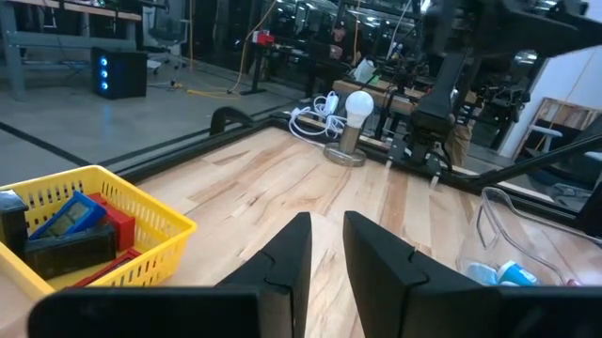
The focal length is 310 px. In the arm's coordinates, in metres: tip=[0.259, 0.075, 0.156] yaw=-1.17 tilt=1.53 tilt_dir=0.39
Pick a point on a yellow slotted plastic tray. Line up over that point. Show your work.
Yellow slotted plastic tray: pixel (164, 228)
Going straight down, the gripper lands: below the picture
Offset right in the picture ≈ -0.117 m
Offset up in the picture ≈ 0.154 m
Picture right, in the arm's axes = (cos(yaw), sin(yaw)) = (cos(-1.17), sin(-1.17)) = (0.390, -0.921)
Picture up, in the arm's axes = (-sin(yaw), cos(yaw)) = (0.921, 0.390)
Move = offset right × picture right + offset up × picture up = -0.117 × (0.390, -0.921) + 0.154 × (0.921, 0.390) = (0.096, 0.168) m
New position = tip + move = (0.259, 0.075) + (0.096, 0.168) = (0.355, 0.243) m
Distance to move = √(0.096² + 0.168²) = 0.193 m
Already lined up (within 0.02 m)? 0.193 ≥ 0.02, so no
